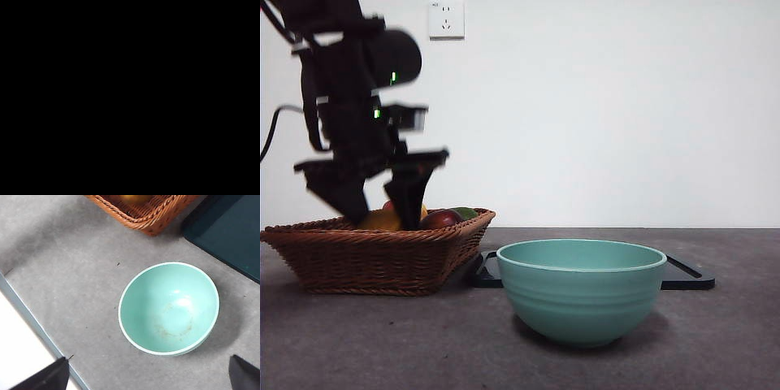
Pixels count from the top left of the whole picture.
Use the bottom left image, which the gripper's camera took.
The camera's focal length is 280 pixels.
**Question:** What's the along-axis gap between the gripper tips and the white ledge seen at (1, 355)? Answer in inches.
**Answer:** The approach depth from the fingertips to the white ledge seen at (1, 355) is about 10.3 in.

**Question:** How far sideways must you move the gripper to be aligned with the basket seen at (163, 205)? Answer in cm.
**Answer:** Seen from the wrist camera, the basket seen at (163, 205) is offset from the fingertips by 1.9 cm right.

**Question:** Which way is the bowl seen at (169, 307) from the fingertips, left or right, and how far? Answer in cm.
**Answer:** The lateral offset of the bowl seen at (169, 307) from the gripper fingertips is 2.7 cm right.

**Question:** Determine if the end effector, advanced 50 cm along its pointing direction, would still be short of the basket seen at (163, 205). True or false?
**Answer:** false

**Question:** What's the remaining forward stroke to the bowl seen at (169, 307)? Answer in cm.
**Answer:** Depth-wise, along the approach, the bowl seen at (169, 307) lies in front of the fingers by 25.0 cm.

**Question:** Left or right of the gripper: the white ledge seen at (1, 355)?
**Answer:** To grasp the white ledge seen at (1, 355), the jaws have to slide left.

